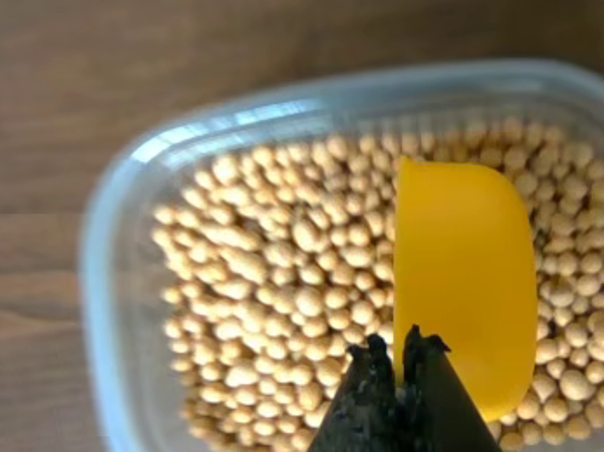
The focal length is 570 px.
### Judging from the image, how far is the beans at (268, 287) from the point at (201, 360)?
0.032 metres

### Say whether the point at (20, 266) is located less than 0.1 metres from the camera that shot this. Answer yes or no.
no

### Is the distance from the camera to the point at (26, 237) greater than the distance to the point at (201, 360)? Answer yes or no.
yes

